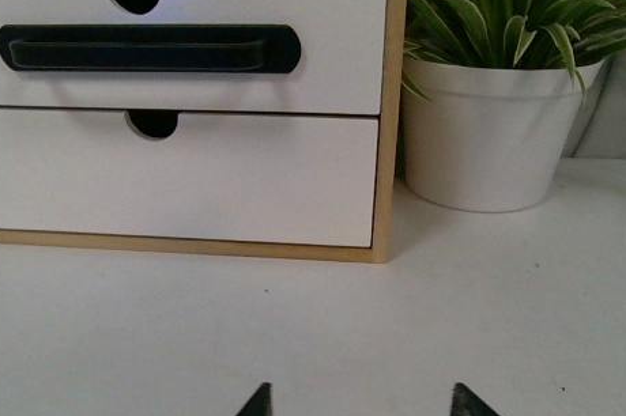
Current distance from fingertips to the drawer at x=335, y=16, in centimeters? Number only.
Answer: 29.6
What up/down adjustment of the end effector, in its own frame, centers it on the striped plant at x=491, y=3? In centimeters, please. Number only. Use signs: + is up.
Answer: 4.1
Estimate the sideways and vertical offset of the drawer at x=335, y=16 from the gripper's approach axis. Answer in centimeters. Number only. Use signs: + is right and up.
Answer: [0.9, 4.1]
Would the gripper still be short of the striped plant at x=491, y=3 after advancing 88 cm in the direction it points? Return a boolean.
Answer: false
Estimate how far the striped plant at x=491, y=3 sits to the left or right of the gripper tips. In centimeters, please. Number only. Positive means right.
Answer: 14.2
